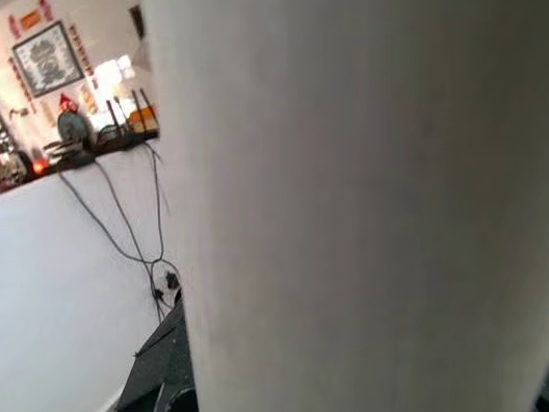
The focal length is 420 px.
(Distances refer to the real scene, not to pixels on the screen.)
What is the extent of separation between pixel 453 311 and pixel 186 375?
0.04 metres

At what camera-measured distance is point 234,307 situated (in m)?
0.05

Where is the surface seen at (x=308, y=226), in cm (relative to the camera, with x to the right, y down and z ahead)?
(0.4, 0.2, 4.6)

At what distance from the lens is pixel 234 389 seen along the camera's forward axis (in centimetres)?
5.7

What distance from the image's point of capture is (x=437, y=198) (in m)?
0.04

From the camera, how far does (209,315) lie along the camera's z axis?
56 millimetres

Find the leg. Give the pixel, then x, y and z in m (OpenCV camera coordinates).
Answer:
[380,206], at (0.011, 0.000, 0.045)

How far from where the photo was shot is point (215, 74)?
0.04m

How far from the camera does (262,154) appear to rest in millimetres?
45

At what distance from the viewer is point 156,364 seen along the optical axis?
0.235 feet

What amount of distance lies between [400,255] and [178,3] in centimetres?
3.6

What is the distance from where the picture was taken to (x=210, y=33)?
43 millimetres

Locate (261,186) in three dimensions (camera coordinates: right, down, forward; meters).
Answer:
(-0.001, -0.002, 0.046)

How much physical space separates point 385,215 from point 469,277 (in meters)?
0.01
